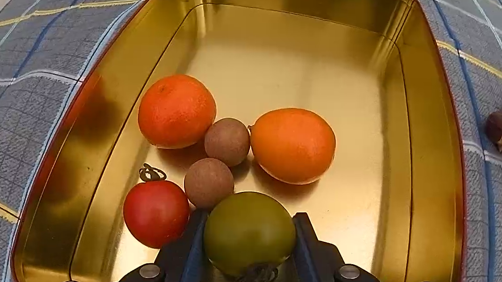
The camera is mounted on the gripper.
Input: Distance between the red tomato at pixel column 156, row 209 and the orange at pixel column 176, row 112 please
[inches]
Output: 1.8
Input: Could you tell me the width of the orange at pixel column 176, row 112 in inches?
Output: 1.5
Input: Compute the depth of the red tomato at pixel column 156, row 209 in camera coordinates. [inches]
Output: 4.2
